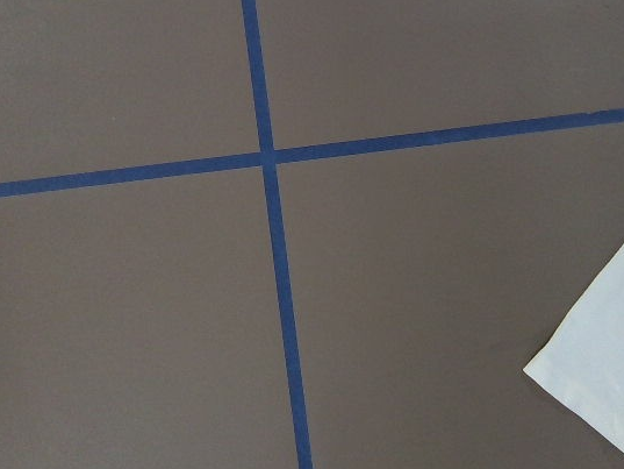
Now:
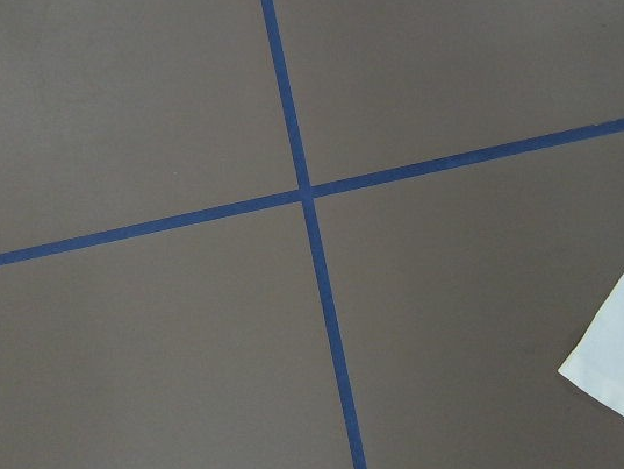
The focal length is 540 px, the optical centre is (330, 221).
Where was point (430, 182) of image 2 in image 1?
[408, 157]
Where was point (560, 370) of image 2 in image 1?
[525, 369]
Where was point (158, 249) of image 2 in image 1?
[87, 207]
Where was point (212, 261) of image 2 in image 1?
[151, 226]
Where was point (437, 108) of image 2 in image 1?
[423, 76]
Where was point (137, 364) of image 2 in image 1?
[54, 340]
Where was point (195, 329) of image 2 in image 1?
[127, 303]
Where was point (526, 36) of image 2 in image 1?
[526, 7]
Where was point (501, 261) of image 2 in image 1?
[476, 250]
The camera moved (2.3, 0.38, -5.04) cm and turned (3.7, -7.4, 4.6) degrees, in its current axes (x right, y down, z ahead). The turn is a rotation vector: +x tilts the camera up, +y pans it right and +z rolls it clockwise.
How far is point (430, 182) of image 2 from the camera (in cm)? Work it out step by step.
Same point in image 1: (408, 157)
Lens distortion: small
With the camera's turn undone = (408, 157) rotated by (-3.7, 7.4, -4.6) degrees = (476, 182)
Parallax in x = 476 - 430 = 46 px
Pixels from centre = 476 - 330 = 146 px
Depth = (focal length × move right - pixels from centre × move ahead) / parallax = (540 × 2.3 - 146 × (-5.04)) / 46 = (1242 - (-735.84)) / 46 = 1977.84 / 46 = 43.0 cm
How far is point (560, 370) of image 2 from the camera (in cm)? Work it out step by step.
Same point in image 1: (525, 369)
Lens distortion: small
With the camera's turn undone = (525, 369) rotated by (-3.7, 7.4, -4.6) degrees = (627, 397)
Parallax in x = 627 - 560 = 67 px
Pixels from centre = 627 - 330 = 297 px
Depth = (focal length × move right - pixels from centre × move ahead) / parallax = (540 × 2.3 - 297 × (-5.04)) / 67 = (1242 - (-1496.88)) / 67 = 2738.88 / 67 = 40.9 cm
